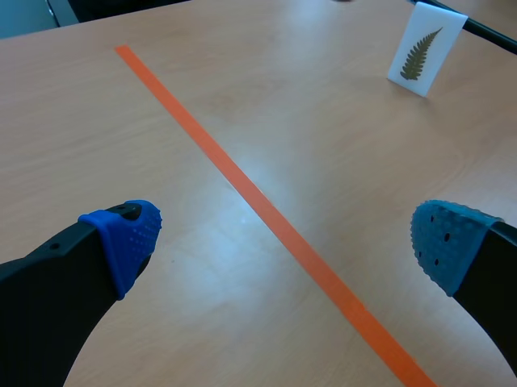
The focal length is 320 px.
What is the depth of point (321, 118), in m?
0.387
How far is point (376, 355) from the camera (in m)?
0.241
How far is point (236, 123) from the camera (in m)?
0.371
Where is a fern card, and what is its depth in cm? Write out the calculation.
Location: (433, 28)
Edge pixels: (404, 35), (445, 57)
Span in pixels = √((445 - 404)² + (57 - 35)²) = 47 px
Real span ≈ 6.1 cm
Depth = focal length × real span / span in pixels = 320 × 6.1 / 47 = 41.5 cm
